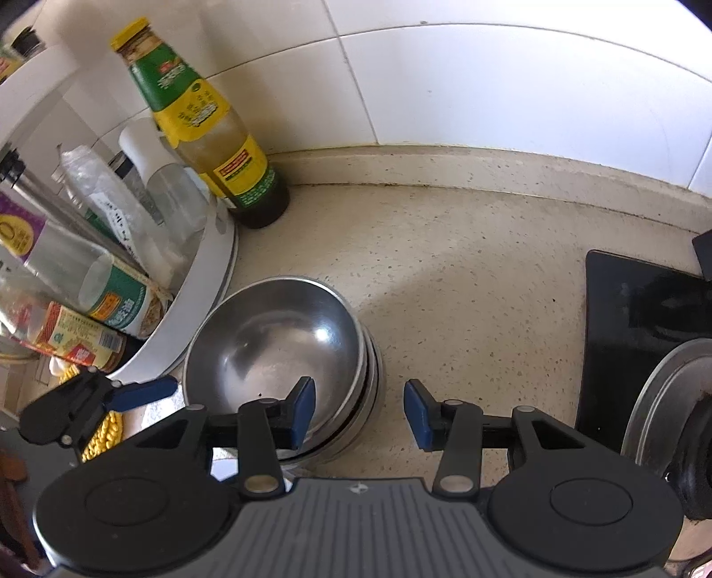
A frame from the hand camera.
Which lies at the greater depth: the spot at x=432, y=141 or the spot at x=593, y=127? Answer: the spot at x=432, y=141
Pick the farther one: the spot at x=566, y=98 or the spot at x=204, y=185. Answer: the spot at x=204, y=185
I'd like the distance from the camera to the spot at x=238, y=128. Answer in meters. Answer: 0.258 m
